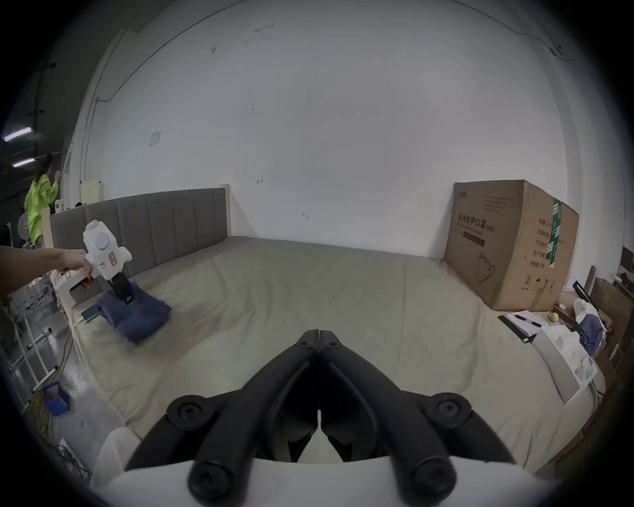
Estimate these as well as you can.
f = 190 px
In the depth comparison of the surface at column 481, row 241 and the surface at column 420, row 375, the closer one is the surface at column 420, row 375.
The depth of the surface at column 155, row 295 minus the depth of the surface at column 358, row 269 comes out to -0.340 metres.
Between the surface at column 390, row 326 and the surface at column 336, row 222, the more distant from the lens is the surface at column 336, row 222.
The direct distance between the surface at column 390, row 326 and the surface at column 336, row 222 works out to 0.802 metres.
